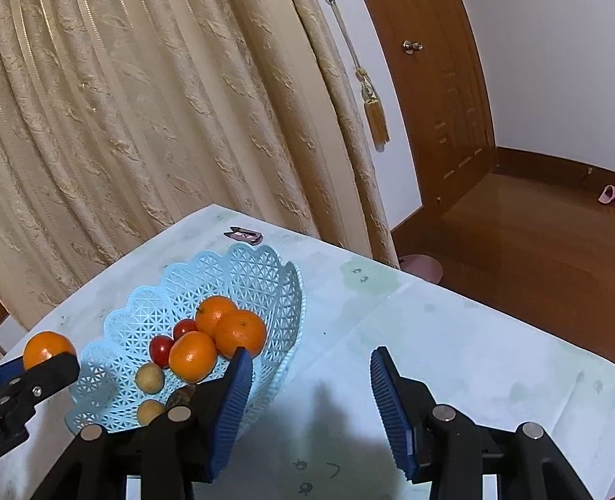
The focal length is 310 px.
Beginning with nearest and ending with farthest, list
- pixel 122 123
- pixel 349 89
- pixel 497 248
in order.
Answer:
pixel 122 123
pixel 349 89
pixel 497 248

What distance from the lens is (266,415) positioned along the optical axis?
175 mm

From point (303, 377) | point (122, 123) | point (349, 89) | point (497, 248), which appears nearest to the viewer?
point (303, 377)

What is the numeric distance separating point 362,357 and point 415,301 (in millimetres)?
59

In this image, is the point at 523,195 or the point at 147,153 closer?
the point at 147,153

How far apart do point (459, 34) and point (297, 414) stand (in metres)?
2.115

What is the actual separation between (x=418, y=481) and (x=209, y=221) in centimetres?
53.0

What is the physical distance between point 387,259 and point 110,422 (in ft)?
3.547

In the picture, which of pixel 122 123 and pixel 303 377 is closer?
pixel 303 377

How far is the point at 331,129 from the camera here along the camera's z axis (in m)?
0.885

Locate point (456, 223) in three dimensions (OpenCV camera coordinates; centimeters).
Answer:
(81.8, -16.1, 156.3)

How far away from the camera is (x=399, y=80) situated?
47.52 inches

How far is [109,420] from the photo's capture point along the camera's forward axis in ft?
0.556

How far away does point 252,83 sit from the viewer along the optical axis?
0.741 metres

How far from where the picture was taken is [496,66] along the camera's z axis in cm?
150.3

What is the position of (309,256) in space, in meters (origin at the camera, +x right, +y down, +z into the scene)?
(0.002, 0.007, 0.319)

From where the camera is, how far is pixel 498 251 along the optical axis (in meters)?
1.272

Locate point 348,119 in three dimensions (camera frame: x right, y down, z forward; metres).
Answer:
(0.124, -0.404, 0.887)

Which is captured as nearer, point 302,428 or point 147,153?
point 302,428

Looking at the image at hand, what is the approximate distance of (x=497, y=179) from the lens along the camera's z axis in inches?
71.74

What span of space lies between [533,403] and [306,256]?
0.249 meters

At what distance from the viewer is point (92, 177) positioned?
2.144ft

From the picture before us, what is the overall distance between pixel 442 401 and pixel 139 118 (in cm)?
86.0
